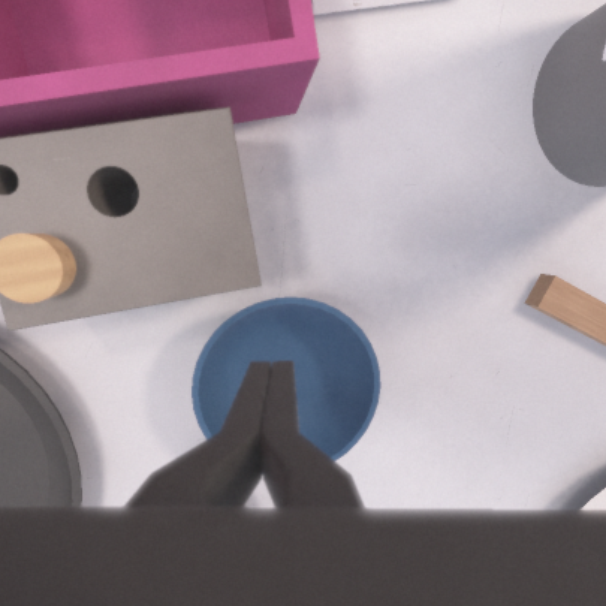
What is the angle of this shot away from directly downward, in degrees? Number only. 14
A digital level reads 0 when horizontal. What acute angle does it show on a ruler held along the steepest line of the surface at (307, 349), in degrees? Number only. 0
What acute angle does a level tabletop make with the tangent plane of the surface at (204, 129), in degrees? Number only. 0
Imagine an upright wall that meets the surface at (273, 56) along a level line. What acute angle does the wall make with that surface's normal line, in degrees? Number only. 1
